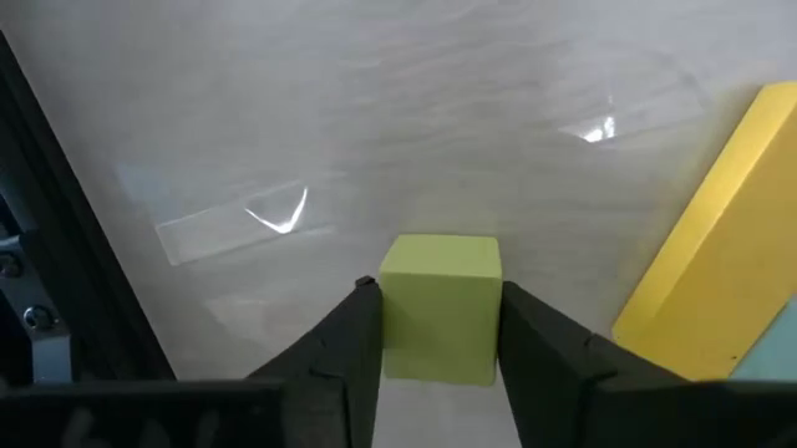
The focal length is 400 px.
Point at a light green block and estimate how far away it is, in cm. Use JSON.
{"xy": [438, 309], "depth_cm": 9.8}
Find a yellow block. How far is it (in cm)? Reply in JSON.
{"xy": [720, 254], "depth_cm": 10.1}
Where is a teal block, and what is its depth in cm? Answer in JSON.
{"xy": [770, 362], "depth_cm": 12.0}
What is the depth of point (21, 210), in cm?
13.1
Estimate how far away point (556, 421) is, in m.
0.070
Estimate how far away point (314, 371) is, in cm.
6.0
